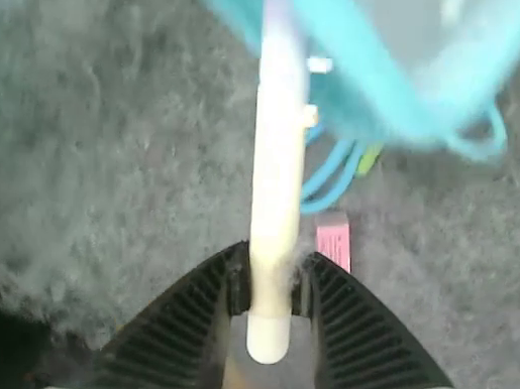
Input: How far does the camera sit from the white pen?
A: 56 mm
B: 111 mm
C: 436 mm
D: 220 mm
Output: B
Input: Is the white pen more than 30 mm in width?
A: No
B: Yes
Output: A
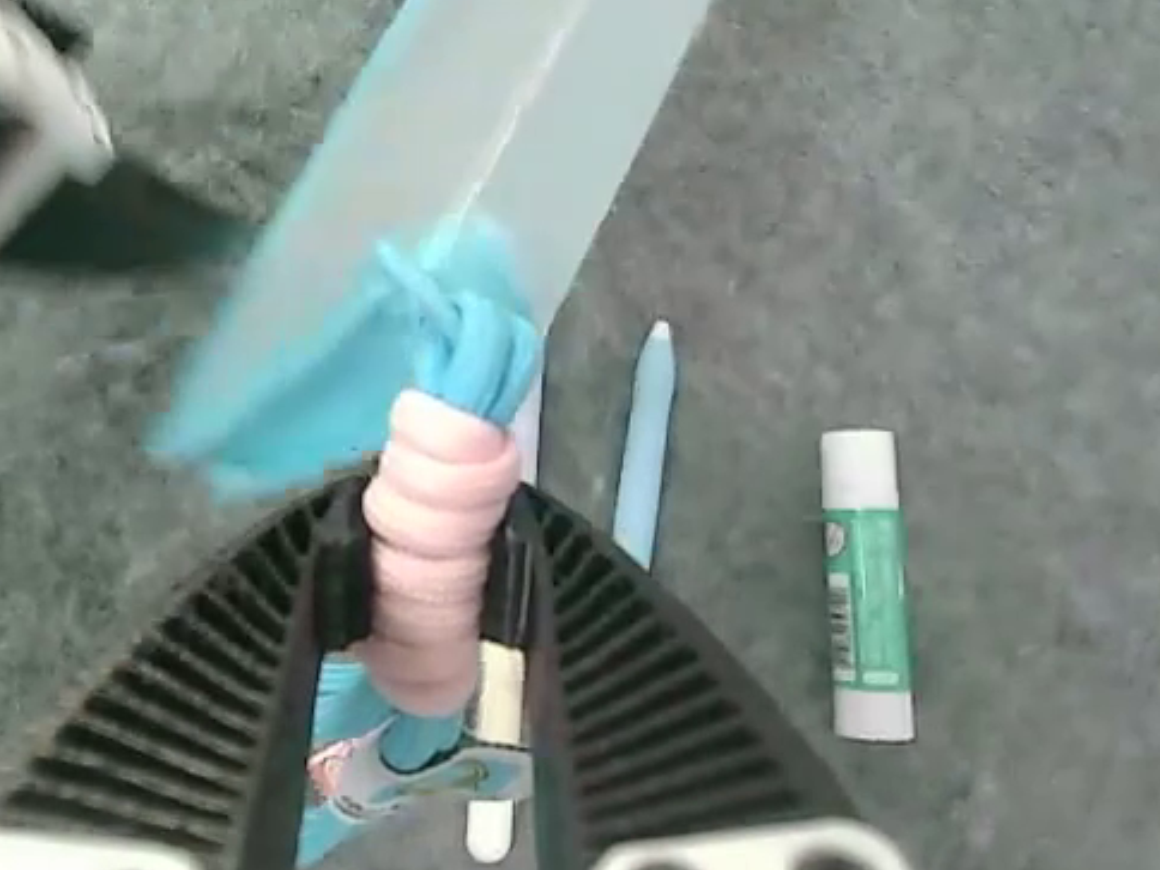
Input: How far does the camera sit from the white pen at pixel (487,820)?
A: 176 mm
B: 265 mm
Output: B
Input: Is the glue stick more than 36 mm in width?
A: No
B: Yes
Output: A
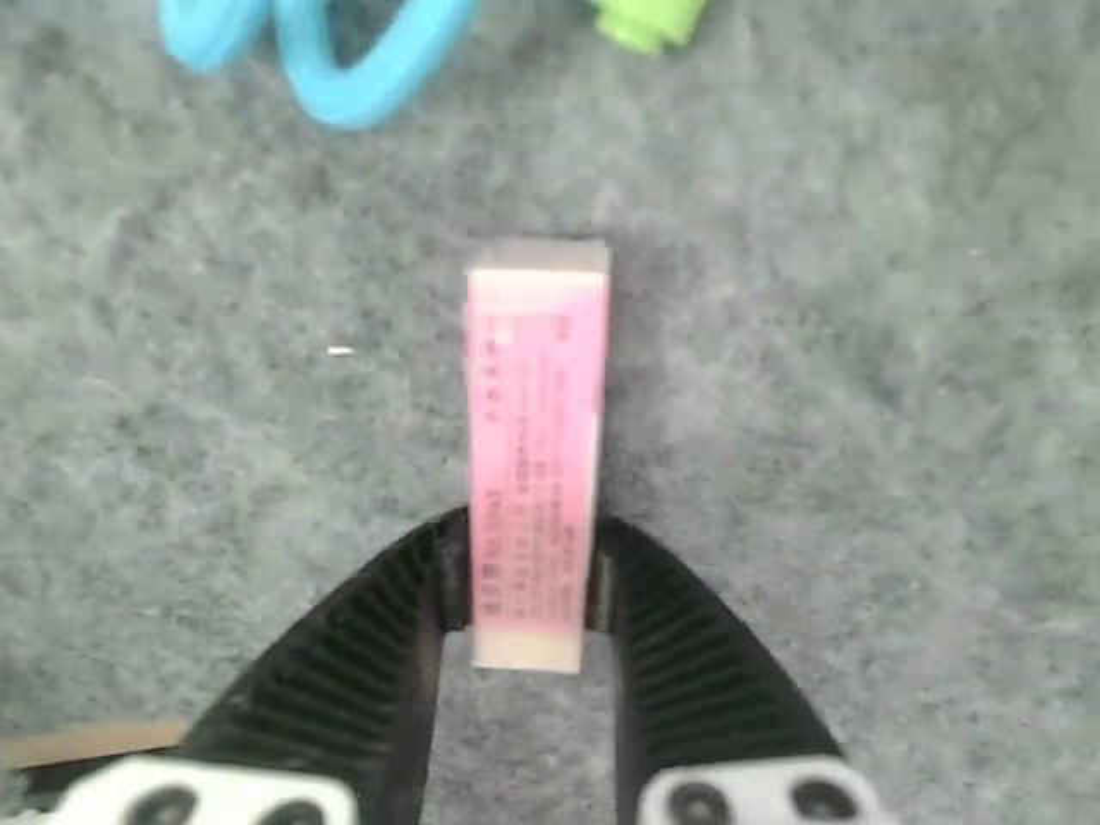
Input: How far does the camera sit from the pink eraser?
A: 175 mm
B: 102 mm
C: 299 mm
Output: B
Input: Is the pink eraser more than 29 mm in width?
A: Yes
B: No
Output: B
